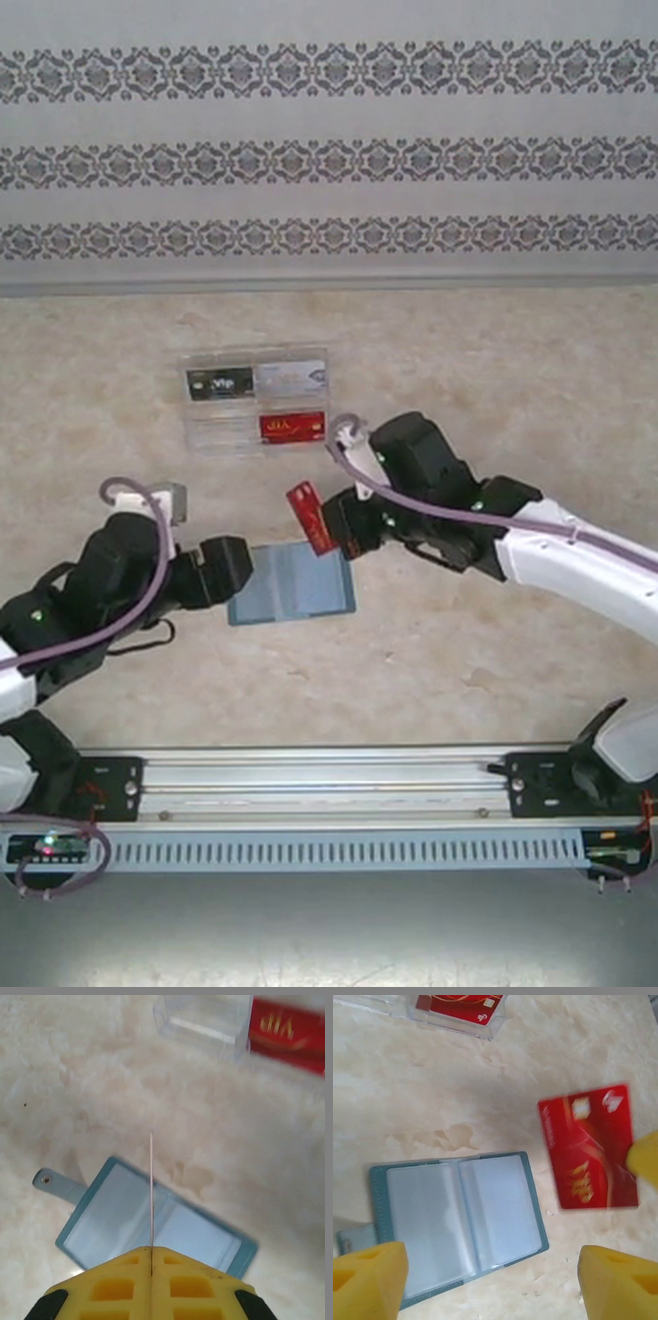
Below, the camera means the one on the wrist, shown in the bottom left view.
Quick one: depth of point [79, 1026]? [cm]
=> It's 34.8 centimeters away.
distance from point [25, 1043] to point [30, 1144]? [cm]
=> Approximately 16.5 centimeters.
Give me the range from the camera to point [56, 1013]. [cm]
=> It's about 37.2 centimeters away.
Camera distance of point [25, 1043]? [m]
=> Its depth is about 0.370 meters.
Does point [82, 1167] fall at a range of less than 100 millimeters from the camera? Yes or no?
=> No
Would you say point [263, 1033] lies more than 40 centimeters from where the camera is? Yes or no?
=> No
